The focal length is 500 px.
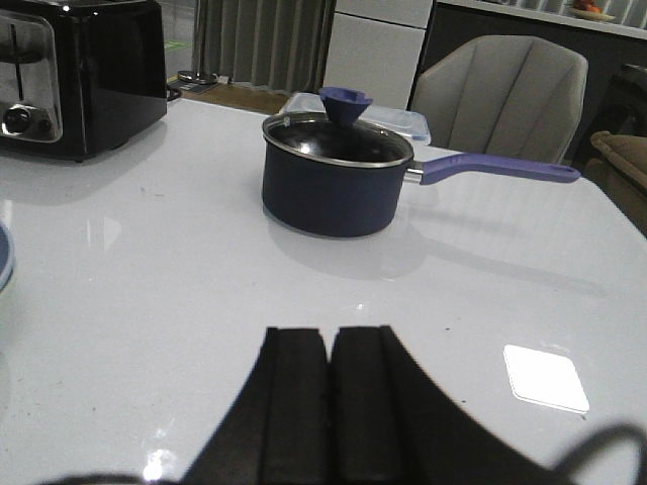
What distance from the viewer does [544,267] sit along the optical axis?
55.4 centimetres

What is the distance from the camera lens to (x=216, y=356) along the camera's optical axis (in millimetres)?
357

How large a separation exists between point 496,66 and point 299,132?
3.852ft

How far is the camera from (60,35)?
20.59 inches

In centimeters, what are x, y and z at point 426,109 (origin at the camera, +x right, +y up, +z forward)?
(32.8, 37.5, 154.6)

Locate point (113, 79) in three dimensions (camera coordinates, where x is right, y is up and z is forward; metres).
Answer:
(-0.249, 0.183, 0.606)

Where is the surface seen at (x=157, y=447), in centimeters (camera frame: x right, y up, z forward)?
(-9.4, -12.4, 28.8)

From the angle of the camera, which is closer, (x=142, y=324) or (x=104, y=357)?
(x=104, y=357)

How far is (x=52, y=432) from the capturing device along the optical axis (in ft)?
0.94

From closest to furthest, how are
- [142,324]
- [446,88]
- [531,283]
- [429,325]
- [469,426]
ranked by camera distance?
[469,426], [142,324], [429,325], [531,283], [446,88]

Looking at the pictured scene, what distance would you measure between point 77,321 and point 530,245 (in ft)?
1.61

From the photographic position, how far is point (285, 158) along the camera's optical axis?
1.664 feet

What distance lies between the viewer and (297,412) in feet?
0.28

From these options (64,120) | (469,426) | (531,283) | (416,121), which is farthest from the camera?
(416,121)

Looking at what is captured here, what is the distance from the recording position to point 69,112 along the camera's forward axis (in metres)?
0.56

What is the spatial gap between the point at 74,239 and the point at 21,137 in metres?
0.19

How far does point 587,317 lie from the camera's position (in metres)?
0.48

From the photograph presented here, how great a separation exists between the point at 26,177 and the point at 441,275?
45.9 centimetres

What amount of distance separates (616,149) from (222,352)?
1520mm

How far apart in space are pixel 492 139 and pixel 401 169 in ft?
3.73

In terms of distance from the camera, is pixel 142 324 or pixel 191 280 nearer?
pixel 142 324

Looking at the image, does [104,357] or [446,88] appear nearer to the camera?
[104,357]

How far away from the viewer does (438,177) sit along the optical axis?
55.9 centimetres
